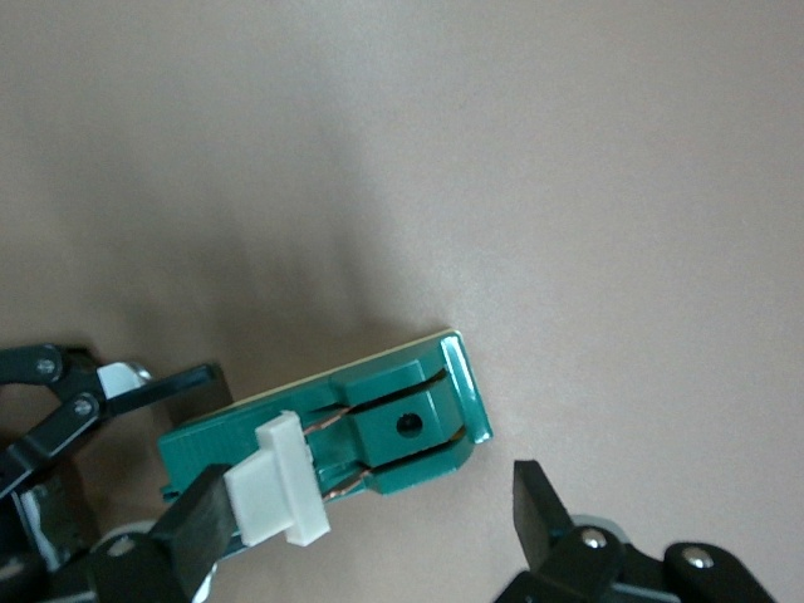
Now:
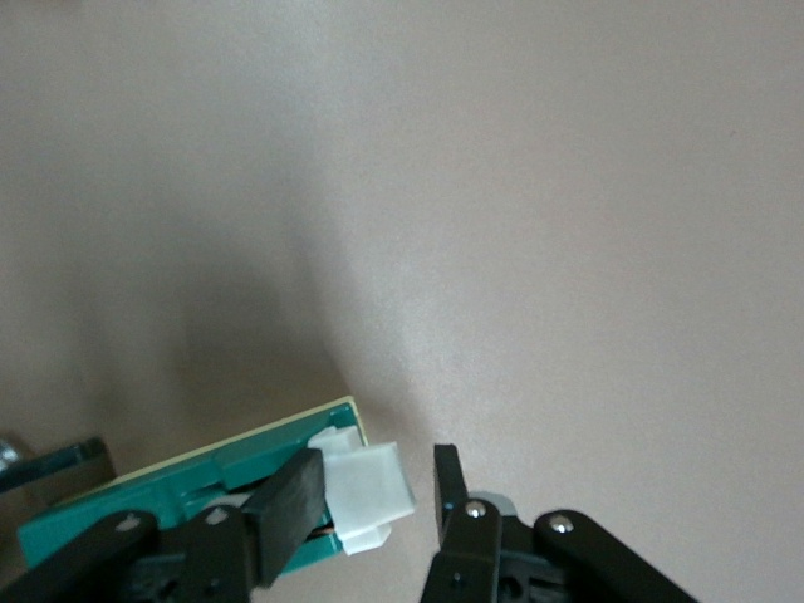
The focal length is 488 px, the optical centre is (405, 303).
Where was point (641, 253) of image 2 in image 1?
[757, 184]
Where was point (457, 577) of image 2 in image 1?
on the gripper
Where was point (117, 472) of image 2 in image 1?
[233, 397]
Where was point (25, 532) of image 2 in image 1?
[165, 442]
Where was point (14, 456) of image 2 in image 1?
[148, 375]
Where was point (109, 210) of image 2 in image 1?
[219, 144]
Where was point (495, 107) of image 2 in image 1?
[603, 30]
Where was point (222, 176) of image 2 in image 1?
[326, 109]
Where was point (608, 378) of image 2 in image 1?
[717, 316]
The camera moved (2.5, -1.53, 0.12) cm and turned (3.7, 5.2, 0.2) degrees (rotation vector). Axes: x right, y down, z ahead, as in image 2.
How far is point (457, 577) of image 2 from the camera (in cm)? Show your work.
In image 1: it moves with the camera, so can't triangulate
Depth ≈ 8.8 cm
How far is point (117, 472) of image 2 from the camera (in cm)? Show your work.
In image 1: (233, 397)
Lens distortion: small
With the camera's turn undone = (233, 397) rotated by (-3.7, -5.2, -0.2) degrees = (179, 435)
Disparity in x = 179 - 117 = 62 px
Pixels from centre = 179 - 405 = -226 px
Depth = (focal length * move right - pixels from centre * move ahead) / disparity = (488 * 2.5 - (-226) * 0.12) / 62 = (1220 - (-27.12)) / 62 = 1247.12 / 62 = 20.1 cm
